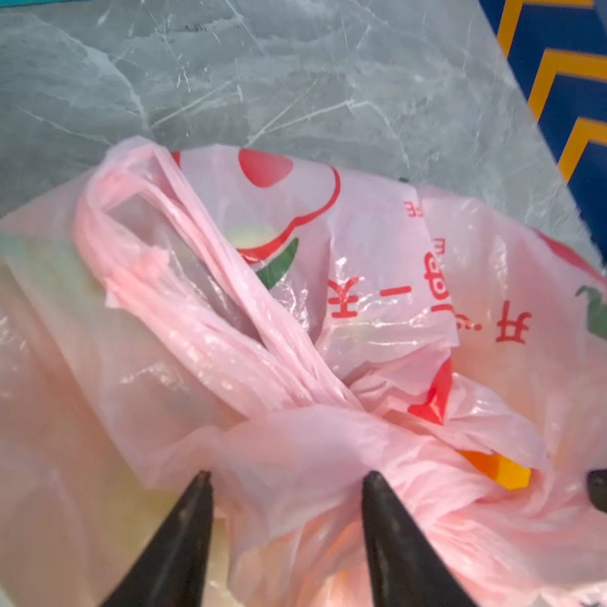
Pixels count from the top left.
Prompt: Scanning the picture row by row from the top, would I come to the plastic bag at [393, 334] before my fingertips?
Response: Yes.

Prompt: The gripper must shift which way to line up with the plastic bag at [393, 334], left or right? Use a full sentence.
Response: For alignment with the plastic bag at [393, 334], the direction of travel is right.

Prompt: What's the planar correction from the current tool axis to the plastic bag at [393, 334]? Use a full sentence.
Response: To line the gripper up with the plastic bag at [393, 334] in its own frame, it should move 3.7 centimeters right and 2.5 centimeters up.

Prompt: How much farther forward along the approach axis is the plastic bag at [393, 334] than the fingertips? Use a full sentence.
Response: Projected onto the approach axis, the distance from the fingertips to the plastic bag at [393, 334] comes to 3.7 centimeters.

